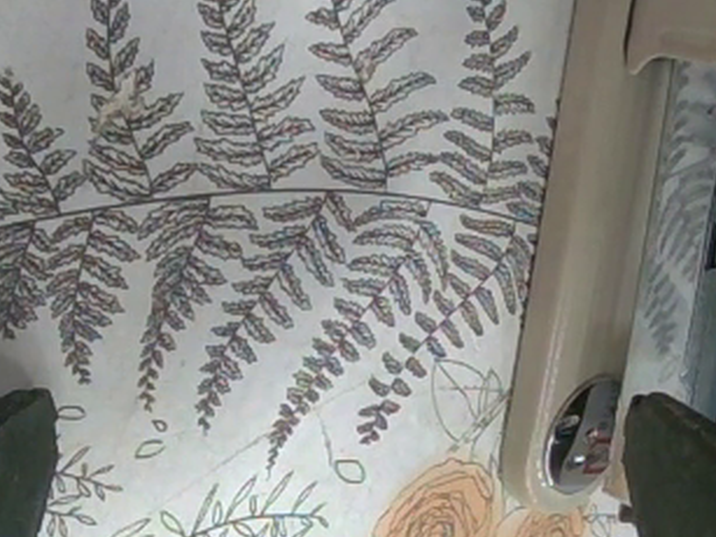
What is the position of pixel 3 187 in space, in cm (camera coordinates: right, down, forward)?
(-4.8, -1.1, 13.7)

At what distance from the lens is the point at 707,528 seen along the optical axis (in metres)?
0.12

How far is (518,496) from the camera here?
8.73 inches

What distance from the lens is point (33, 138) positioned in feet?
0.45

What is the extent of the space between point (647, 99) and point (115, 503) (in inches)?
4.85

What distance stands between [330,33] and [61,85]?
0.150 feet

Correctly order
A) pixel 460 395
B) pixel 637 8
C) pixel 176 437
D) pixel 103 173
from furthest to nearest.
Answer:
pixel 460 395
pixel 637 8
pixel 176 437
pixel 103 173

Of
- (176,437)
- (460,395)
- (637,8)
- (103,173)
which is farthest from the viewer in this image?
(460,395)

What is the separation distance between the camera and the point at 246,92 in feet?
0.51

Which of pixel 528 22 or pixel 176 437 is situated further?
pixel 528 22

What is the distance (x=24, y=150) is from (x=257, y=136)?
3.8 centimetres

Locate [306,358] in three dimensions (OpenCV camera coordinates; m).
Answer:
(-0.009, 0.016, 0.180)

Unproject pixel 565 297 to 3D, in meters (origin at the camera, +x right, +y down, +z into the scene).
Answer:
(0.042, 0.006, 0.205)

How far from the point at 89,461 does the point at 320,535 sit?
0.06 meters

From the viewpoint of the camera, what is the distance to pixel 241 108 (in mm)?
157

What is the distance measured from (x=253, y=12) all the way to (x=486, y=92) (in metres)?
0.05

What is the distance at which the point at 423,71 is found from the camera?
17.7cm

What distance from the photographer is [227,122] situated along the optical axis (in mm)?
156

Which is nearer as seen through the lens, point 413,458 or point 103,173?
point 103,173

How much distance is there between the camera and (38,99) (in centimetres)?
13.6

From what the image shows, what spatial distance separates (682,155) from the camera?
18.8 cm

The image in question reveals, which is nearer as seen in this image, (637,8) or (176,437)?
(176,437)
